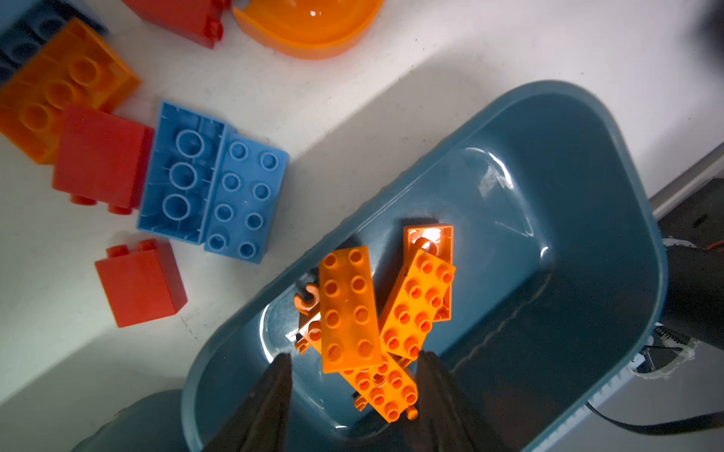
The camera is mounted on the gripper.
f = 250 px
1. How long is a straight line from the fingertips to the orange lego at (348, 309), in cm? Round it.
5
